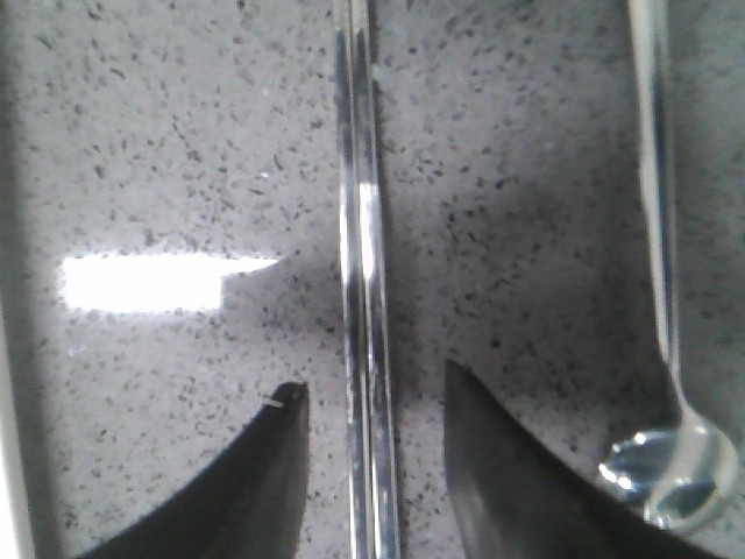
On the wrist cam picture, the spoon seen at x=676, y=474 is away from where the fingers aim, vertically, by 4 centimetres down.
To line up with the spoon seen at x=676, y=474, the gripper must shift right.
To be level with the spoon seen at x=676, y=474, the gripper must still advance 3 centimetres.
